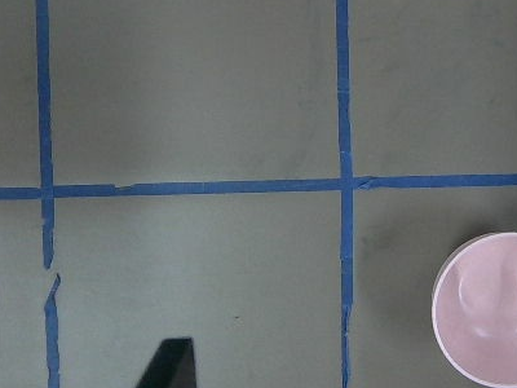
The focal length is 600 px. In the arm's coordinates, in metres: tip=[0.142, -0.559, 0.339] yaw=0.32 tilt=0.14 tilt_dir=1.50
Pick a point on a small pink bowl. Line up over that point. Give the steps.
Small pink bowl: at (508, 309)
Spot straight below the gripper: (327, 212)
Error right in the image ≈ 0.149 m
Error up in the image ≈ -0.085 m
Image right, in the arm's axes = (cos(yaw), sin(yaw)) = (cos(0.32), sin(0.32)) = (0.949, 0.315)
Image up, in the arm's axes = (-sin(yaw), cos(yaw)) = (-0.315, 0.949)
Move = error right × image right + error up × image up = 0.149 × (0.949, 0.315) + (-0.085) × (-0.315, 0.949) = (0.168, -0.034) m
New position = tip + move = (0.142, -0.559) + (0.168, -0.034) = (0.310, -0.593) m
Distance to move = √(0.168² + (-0.034)²) = 0.171 m
Already lined up (within 0.02 m)? 0.171 ≥ 0.02, so no
